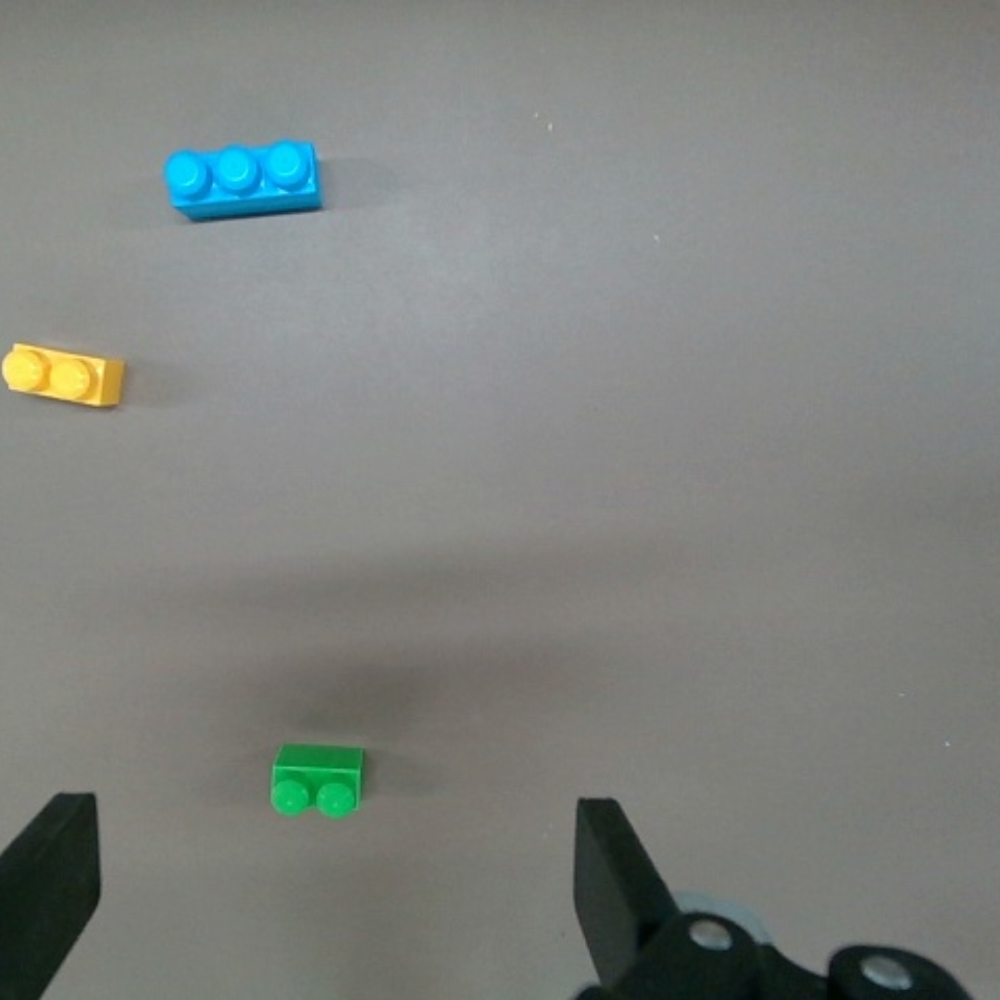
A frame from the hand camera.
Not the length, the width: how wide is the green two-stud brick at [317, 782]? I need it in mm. 45 millimetres
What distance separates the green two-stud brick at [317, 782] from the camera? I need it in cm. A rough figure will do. 57 centimetres
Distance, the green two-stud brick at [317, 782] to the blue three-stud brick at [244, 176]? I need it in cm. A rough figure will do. 41 centimetres
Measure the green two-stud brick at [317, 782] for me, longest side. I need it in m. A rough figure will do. 0.06 metres
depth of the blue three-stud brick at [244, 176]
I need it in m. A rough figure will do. 0.50 metres
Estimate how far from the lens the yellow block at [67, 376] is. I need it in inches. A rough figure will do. 21 inches
